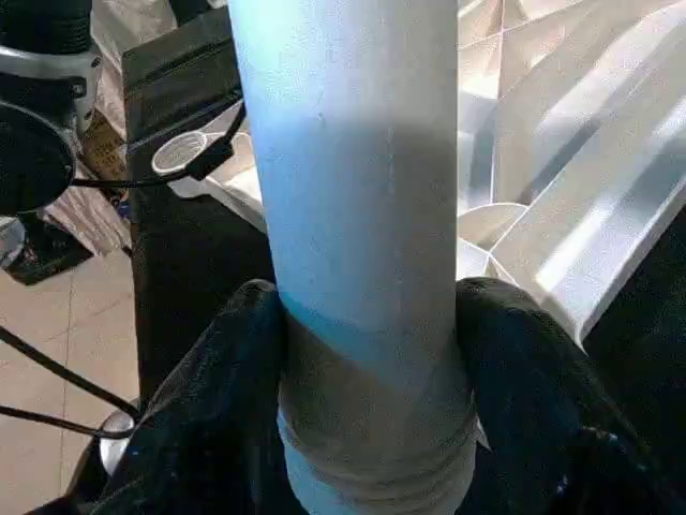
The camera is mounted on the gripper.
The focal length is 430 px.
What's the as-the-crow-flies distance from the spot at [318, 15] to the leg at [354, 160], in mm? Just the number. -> 24
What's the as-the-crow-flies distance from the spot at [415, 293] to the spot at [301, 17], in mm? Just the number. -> 54
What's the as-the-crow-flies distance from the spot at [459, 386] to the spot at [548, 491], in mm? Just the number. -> 35
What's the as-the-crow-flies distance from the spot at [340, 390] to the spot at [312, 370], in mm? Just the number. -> 7
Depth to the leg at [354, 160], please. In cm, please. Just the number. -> 7.6
